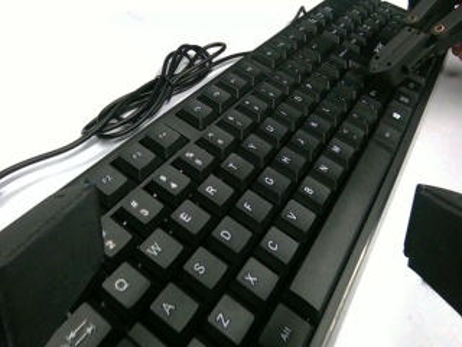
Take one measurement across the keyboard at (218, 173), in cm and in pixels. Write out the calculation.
Real size ≈ 13.2 cm
Edge pixels: (130, 137), (370, 236)
Size in the image = √((370 − 130)² + (236 − 137)²) = 260 px
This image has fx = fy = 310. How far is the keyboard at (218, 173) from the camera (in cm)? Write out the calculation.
Distance from the camera = focal length × real size / size in the image = 310 × 13.2 / 260 = 15.7 cm
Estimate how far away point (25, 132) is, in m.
0.182
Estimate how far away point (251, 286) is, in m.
0.124
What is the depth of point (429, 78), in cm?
25.8
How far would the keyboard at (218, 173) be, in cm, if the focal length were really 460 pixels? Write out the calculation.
Distance from the camera = focal length × real size / size in the image = 460 × 13.2 / 260 = 23.4 cm
